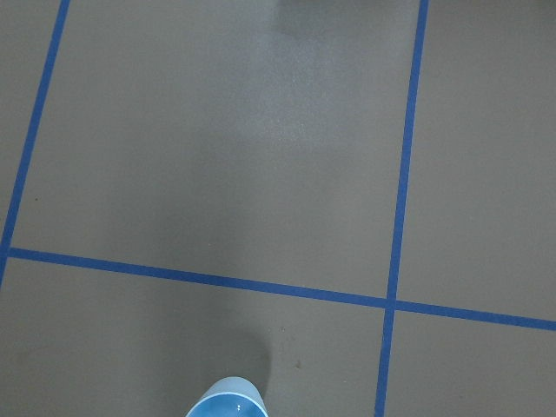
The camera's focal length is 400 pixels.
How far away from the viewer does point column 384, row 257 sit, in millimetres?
Somewhere near 421 mm.
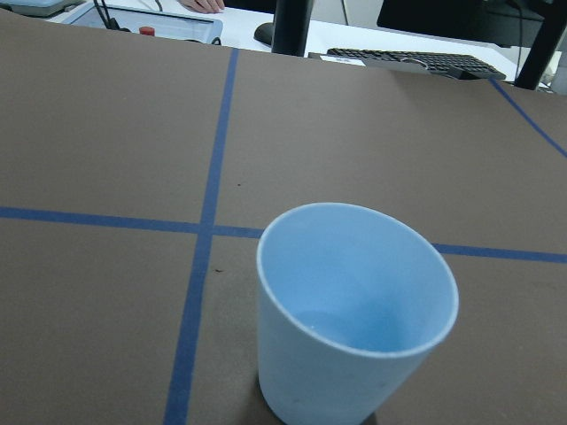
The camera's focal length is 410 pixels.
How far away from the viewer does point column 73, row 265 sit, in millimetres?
Somewhere near 237 mm.
